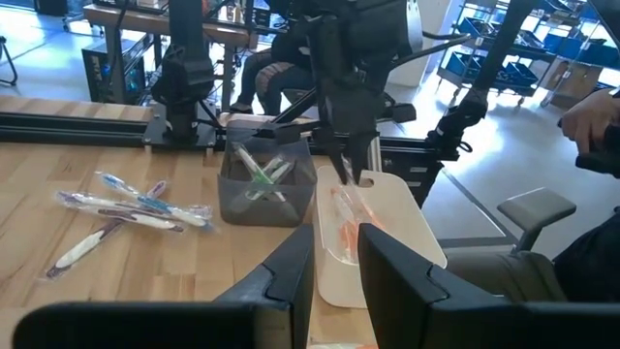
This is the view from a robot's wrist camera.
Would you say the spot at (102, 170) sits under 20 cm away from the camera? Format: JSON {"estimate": false}
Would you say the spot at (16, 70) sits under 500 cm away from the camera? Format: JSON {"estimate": true}
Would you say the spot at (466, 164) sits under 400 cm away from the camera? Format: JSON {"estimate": true}
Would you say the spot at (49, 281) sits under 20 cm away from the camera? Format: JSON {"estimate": false}
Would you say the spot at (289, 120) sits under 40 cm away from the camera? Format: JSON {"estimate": false}
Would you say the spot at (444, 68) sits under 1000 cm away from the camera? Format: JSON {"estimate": true}
